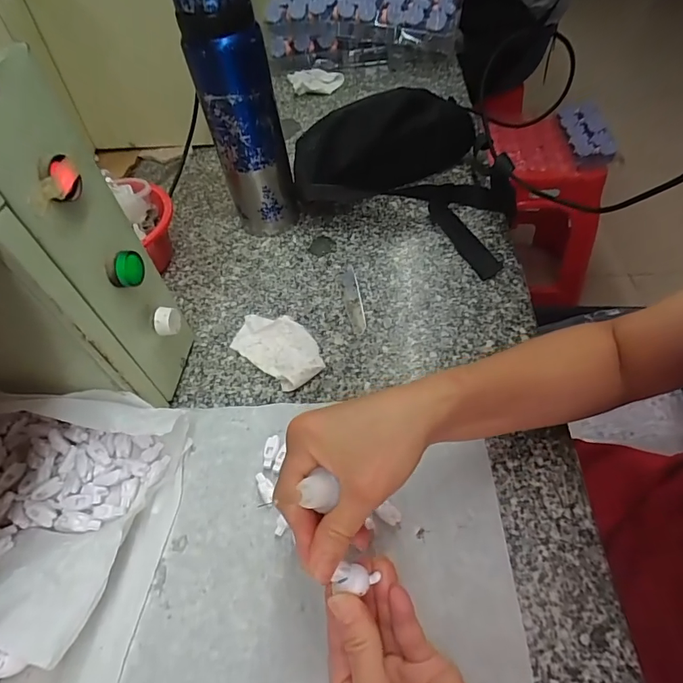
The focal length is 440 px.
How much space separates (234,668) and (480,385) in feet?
0.826

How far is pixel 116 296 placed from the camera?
1.156 ft

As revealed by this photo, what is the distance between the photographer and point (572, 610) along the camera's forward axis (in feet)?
0.986

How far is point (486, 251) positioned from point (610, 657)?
39.0 cm

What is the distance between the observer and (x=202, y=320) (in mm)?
503

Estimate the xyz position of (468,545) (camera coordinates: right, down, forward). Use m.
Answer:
(0.095, 0.153, 0.331)

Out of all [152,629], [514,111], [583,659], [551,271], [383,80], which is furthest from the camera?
[551,271]

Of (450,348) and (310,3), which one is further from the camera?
(310,3)

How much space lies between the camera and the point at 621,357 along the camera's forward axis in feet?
1.114

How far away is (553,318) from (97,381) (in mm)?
1020

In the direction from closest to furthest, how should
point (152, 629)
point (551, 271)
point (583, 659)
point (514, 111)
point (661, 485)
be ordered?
point (583, 659) < point (152, 629) < point (661, 485) < point (514, 111) < point (551, 271)

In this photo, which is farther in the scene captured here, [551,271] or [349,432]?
[551,271]

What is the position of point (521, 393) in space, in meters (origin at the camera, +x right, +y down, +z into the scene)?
(0.123, 0.036, 0.303)

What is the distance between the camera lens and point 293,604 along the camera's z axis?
1.046 feet

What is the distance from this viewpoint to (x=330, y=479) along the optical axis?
0.793ft

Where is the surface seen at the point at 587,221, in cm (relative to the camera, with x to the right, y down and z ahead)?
(67.7, -33.0, 121.6)

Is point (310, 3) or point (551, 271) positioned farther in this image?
point (551, 271)

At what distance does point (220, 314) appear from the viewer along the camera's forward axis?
50.7 cm

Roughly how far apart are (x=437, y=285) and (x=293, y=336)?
17.2 centimetres

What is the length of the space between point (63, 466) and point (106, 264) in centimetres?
17.3

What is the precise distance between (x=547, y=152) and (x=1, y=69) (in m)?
1.132

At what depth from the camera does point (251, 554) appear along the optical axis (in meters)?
0.341

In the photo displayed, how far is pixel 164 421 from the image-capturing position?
35.9cm
